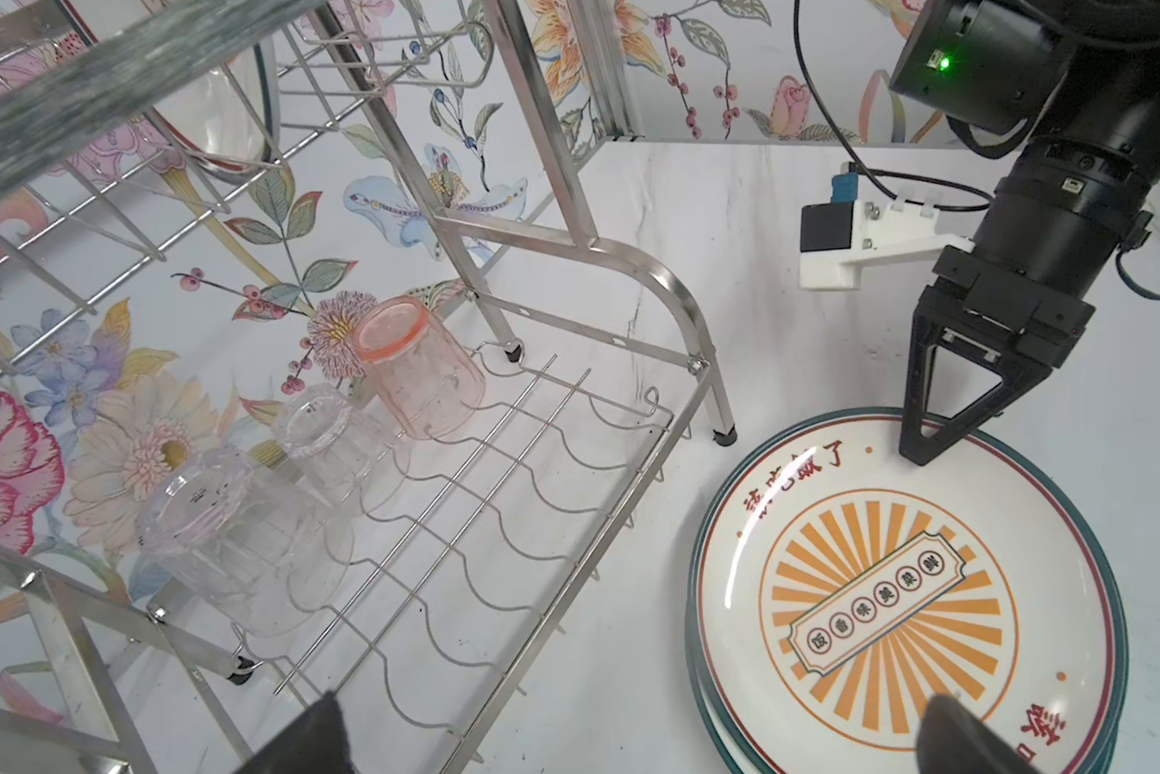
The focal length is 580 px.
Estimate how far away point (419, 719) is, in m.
0.361
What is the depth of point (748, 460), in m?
0.363
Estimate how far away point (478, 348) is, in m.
0.571
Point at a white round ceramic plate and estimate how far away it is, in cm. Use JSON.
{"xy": [887, 582], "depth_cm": 32.0}
